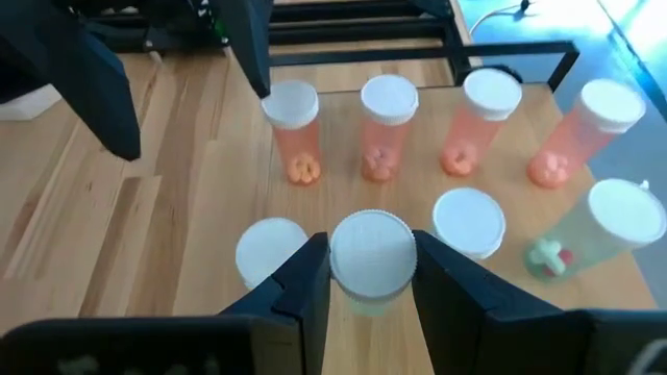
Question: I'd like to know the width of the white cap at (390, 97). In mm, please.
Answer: I'd put it at 26 millimetres.

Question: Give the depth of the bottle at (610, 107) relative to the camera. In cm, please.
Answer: The camera is 15.0 centimetres from the bottle at (610, 107).

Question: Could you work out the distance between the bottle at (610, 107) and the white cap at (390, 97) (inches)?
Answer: About 3.9 inches apart.

